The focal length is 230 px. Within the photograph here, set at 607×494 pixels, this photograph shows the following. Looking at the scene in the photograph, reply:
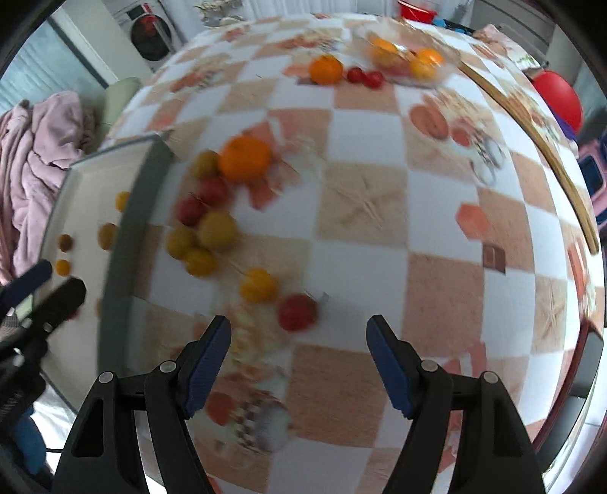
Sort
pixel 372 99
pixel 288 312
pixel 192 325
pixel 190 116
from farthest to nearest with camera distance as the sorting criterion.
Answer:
pixel 190 116 > pixel 372 99 > pixel 192 325 > pixel 288 312

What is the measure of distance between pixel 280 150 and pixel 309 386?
177mm

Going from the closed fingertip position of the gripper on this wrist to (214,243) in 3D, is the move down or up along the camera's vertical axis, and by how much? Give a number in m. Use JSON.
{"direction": "up", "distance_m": 0.047}

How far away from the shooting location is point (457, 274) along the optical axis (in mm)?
131

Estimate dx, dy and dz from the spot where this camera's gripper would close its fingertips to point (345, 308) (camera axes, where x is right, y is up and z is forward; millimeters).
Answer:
(28, 6, 10)

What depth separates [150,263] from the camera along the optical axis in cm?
17.2

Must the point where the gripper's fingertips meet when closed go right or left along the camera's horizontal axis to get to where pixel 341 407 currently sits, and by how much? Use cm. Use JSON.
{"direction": "right", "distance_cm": 2.6}

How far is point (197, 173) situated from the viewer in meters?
0.17

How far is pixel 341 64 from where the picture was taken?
0.568 ft

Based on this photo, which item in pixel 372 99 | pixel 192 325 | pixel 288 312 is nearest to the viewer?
pixel 288 312

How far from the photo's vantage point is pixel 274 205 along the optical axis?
0.542 feet

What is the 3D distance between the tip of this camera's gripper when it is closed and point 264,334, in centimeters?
2.9

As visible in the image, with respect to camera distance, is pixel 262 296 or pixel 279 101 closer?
pixel 262 296

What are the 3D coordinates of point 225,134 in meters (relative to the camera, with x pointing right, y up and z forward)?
(-0.070, 0.120, 0.195)

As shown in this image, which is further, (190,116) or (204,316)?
(190,116)

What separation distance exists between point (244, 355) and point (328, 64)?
0.27 metres

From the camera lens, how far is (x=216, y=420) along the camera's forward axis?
0.13 m

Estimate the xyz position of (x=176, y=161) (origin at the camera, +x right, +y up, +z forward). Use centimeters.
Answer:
(-12.2, 9.9, 19.8)

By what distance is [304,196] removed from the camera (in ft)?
0.54

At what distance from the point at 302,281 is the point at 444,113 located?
0.22 meters

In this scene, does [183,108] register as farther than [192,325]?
Yes

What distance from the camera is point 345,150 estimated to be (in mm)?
168

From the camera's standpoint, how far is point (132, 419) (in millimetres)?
55

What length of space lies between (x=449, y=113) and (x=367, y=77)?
9.2 cm

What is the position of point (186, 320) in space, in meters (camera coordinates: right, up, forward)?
(-0.082, -0.045, 0.154)

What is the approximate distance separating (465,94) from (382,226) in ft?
0.74

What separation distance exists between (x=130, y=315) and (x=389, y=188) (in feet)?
0.78
